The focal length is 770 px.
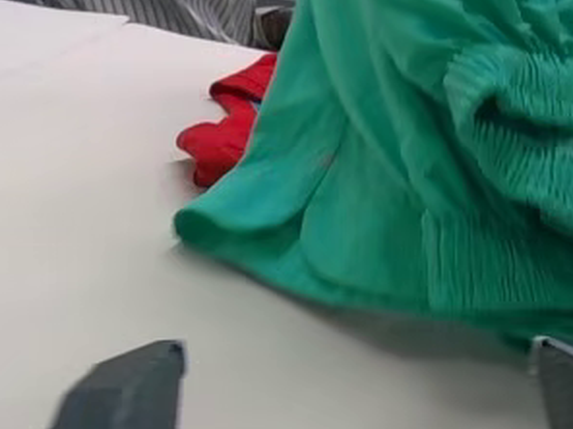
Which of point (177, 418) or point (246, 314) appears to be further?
point (246, 314)

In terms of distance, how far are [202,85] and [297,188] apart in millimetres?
279

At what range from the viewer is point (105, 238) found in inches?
12.09

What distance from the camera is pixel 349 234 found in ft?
0.899

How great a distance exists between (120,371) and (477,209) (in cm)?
17.9

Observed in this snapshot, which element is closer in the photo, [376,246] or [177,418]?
[177,418]

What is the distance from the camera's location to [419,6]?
0.808 ft

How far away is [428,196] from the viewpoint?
0.795ft

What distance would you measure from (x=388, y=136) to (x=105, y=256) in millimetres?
115

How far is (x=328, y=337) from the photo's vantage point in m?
0.259

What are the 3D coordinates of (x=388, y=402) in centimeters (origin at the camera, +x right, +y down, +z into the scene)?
(3.1, 5.7, 22.8)

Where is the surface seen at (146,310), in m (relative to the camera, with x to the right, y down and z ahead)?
(-0.048, 0.033, 0.260)

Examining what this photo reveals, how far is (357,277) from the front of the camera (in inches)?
10.50

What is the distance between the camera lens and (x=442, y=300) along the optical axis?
0.237 meters

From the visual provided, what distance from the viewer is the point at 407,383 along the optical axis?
23.9 cm

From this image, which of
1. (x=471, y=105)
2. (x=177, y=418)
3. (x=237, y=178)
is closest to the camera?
(x=177, y=418)

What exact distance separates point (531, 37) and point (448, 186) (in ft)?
0.175

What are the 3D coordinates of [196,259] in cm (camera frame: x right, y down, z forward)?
(-3.5, 1.8, 30.0)

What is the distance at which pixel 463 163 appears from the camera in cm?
24.3

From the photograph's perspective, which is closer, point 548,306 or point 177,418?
point 177,418

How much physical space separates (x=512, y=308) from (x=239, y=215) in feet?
0.362

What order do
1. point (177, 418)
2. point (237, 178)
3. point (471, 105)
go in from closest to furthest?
point (177, 418), point (471, 105), point (237, 178)

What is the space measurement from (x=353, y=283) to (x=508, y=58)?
8.8cm
